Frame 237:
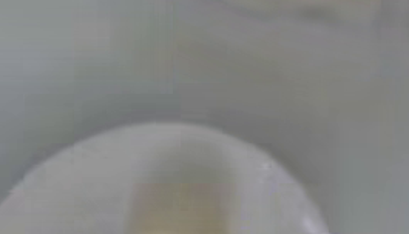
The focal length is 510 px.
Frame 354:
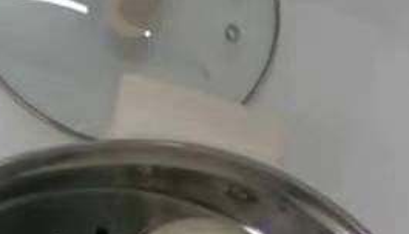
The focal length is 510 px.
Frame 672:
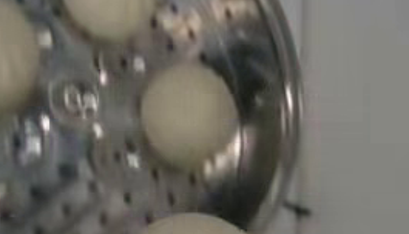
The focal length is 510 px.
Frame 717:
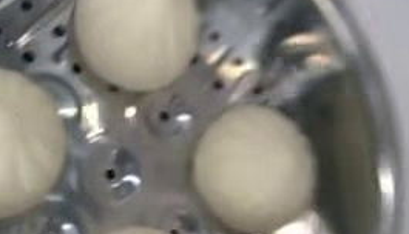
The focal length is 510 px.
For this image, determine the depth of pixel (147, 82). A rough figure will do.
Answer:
12 inches
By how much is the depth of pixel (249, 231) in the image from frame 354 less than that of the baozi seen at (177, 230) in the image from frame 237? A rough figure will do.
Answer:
5 inches
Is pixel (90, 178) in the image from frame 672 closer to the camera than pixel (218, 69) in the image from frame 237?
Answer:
yes
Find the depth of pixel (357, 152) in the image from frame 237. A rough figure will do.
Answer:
18 inches
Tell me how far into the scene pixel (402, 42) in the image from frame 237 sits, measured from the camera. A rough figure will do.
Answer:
20 inches
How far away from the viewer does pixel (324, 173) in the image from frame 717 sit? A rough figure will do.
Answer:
12 inches
